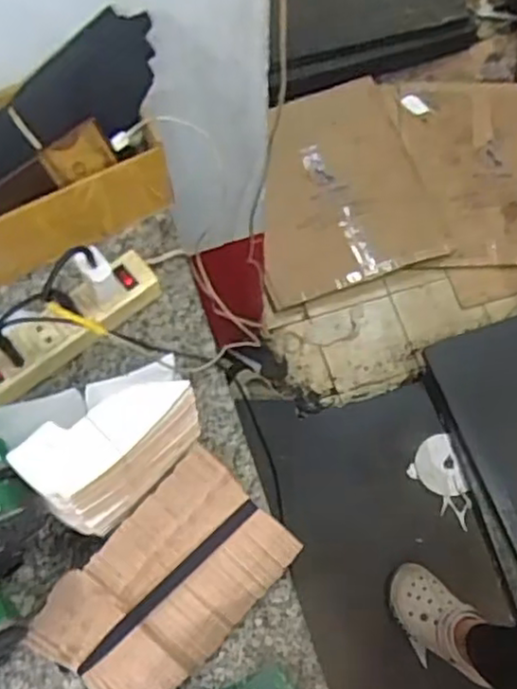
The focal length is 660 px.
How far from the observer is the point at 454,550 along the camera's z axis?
1.339 m

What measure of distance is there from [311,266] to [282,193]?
0.689 feet

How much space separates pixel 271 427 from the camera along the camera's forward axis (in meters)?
1.496

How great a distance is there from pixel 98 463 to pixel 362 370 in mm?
1117

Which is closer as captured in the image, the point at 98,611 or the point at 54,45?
the point at 98,611

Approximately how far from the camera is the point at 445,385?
1.508 m

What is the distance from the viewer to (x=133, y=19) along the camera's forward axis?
31.69 inches

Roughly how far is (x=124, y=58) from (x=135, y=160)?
9.8 centimetres

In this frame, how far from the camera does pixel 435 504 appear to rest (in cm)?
138.4

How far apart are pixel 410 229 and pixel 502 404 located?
1.641 ft

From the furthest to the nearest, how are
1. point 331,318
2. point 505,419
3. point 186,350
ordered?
point 331,318
point 505,419
point 186,350

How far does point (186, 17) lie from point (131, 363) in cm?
39.3

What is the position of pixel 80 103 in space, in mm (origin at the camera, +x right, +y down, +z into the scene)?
(-184, -238, 758)

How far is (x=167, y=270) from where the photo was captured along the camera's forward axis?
0.818 metres

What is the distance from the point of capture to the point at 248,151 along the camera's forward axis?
3.434ft

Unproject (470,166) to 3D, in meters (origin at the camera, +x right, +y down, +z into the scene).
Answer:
(0.535, -0.426, 1.820)

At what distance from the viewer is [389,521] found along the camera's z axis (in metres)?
1.363

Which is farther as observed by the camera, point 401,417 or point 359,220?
point 359,220

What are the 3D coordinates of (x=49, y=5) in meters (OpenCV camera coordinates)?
(-0.217, -0.339, 0.781)

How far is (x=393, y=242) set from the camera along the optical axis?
5.599ft

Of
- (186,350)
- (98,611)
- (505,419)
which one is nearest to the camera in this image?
(98,611)

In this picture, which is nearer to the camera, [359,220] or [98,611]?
[98,611]

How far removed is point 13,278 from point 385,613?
97.3cm
